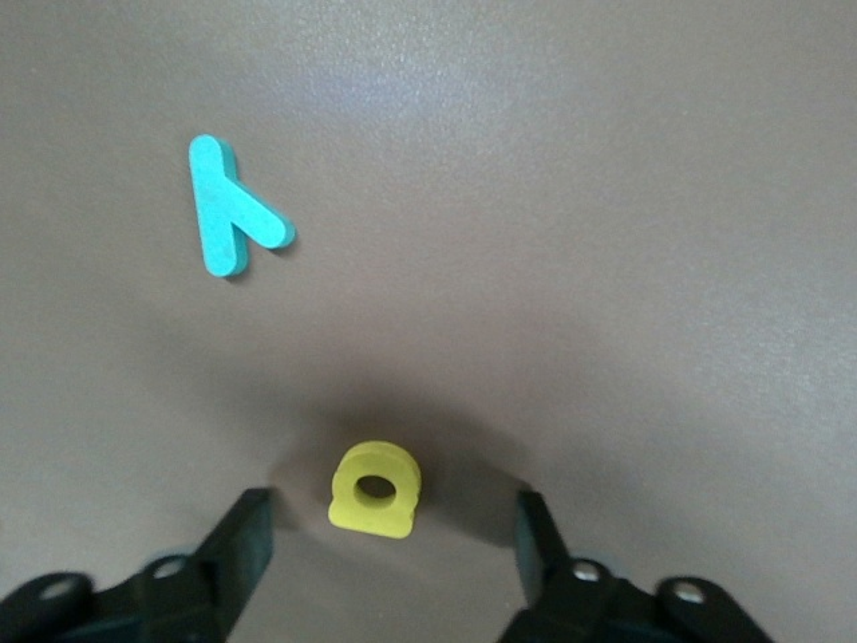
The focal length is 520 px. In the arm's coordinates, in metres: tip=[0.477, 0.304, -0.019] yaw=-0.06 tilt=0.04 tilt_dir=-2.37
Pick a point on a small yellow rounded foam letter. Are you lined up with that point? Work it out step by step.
Small yellow rounded foam letter: at (375, 488)
Going straight down, the gripper lands at: (397, 512)
Gap right in the image ≈ -0.006 m
Gap up in the image ≈ 0.014 m
Image right, in the arm's axes = (cos(yaw), sin(yaw)) = (cos(-0.06), sin(-0.06)) = (0.998, -0.060)
Image up, in the arm's axes = (-sin(yaw), cos(yaw)) = (0.060, 0.998)
Move = gap right × image right + gap up × image up = -0.006 × (0.998, -0.060) + 0.014 × (0.060, 0.998) = (-0.005, 0.014) m
New position = tip + move = (0.477, 0.304) + (-0.005, 0.014) = (0.472, 0.318) m
Length of the move = √((-0.005)² + 0.014²) = 0.015 m
Lined up (within 0.02 m)? 0.015 < 0.02, so yes
